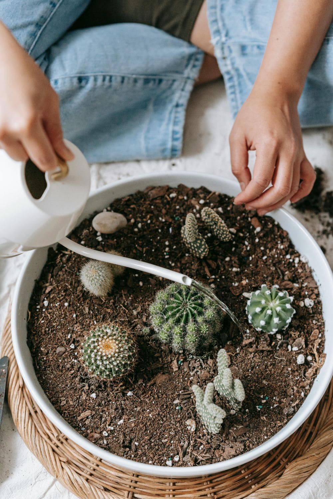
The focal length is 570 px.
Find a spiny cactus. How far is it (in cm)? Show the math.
Pixel: (185, 318)
Edges: (154, 301), (215, 334)
Size in pixels = √((215 - 154)² + (334 - 301)²) = 69 px
True size ≈ 7.7 cm
Distance from the camera = focal length × true size / size in pixels = 570 × 7.7 / 69 = 63.6 cm
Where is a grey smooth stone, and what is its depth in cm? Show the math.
Pixel: (109, 222)
Edges: (92, 223), (127, 220)
Size in pixels = √((127 - 92)² + (223 - 220)²) = 35 px
True size ≈ 4.3 cm
Distance from the camera = focal length × true size / size in pixels = 570 × 4.3 / 35 = 70.0 cm
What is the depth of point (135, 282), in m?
0.697
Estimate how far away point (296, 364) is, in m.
0.662
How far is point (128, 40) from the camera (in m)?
0.805
